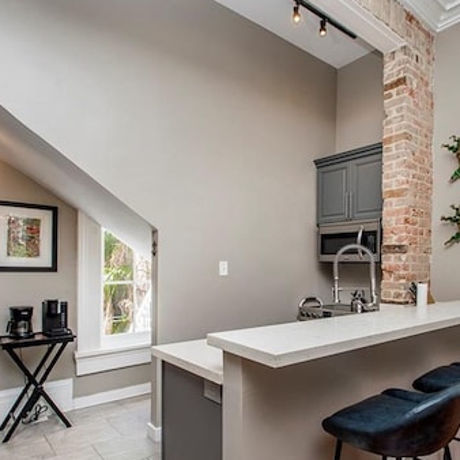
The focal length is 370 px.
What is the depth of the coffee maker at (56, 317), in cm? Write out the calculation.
Endpoints: (56, 299), (56, 335)
Actual size ≈ 29.7 cm
Size in pixels = 335 − 299 = 36 px
Distance = focal length × actual size / size in pixels = 370 × 29.7 / 36 = 305.2 cm
